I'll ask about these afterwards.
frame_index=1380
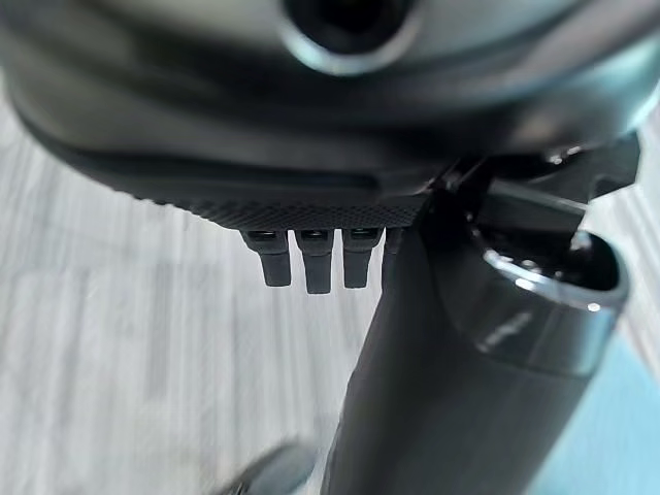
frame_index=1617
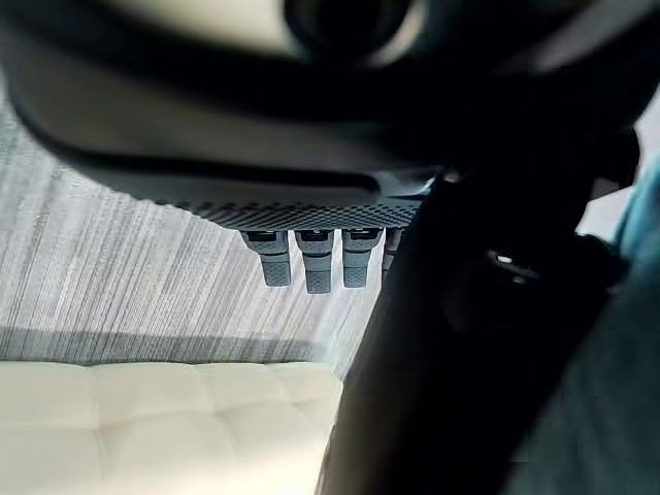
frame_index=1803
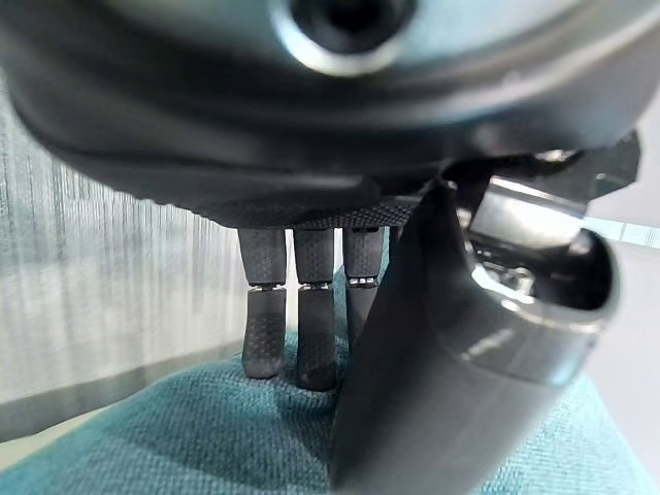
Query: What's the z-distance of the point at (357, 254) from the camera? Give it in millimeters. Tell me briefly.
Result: About 129 millimeters from the camera.
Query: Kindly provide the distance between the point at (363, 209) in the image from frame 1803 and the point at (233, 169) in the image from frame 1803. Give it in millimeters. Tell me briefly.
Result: Straight line: 37 millimeters.
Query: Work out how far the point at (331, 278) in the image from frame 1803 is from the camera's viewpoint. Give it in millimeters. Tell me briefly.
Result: About 135 millimeters from the camera.
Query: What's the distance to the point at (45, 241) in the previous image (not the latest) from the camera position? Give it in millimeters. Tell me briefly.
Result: Around 477 millimeters.
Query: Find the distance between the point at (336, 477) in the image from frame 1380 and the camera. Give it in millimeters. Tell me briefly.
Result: Roughly 99 millimeters from the viewpoint.
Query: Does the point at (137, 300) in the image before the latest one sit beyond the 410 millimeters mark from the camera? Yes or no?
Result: yes
